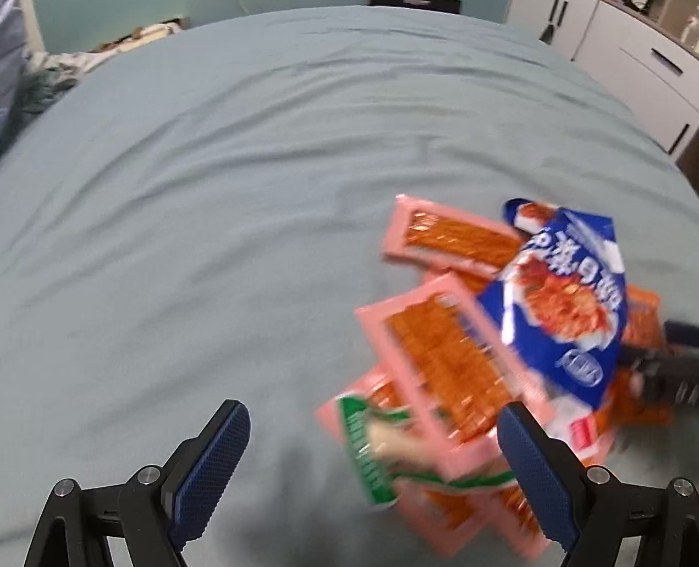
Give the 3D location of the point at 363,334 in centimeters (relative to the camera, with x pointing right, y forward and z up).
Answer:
(0.8, 19.2, -2.9)

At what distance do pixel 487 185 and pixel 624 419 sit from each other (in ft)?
0.70

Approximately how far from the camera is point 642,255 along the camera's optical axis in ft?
0.78

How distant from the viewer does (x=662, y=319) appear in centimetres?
20.0

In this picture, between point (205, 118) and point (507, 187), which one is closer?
point (507, 187)

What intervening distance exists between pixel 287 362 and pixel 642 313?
0.26 m

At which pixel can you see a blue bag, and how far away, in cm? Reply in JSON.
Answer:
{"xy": [566, 309], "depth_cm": 17.0}

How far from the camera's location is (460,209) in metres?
0.25

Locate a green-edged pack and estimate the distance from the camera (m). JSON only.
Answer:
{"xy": [373, 446], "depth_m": 0.147}

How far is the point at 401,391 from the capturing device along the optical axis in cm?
16.2

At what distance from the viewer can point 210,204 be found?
0.799 ft

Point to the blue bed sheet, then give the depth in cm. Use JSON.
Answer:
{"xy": [170, 243], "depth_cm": 22.4}

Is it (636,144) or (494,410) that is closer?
(494,410)

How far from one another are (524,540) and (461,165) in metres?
0.29

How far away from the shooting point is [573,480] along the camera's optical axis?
5.9cm

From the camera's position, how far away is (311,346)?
18.7 centimetres

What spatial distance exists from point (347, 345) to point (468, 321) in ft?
0.23

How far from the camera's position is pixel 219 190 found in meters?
0.25

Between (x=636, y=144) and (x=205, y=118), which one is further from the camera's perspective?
(x=636, y=144)

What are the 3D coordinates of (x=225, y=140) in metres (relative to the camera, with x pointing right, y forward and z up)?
(-0.119, 0.288, 0.136)
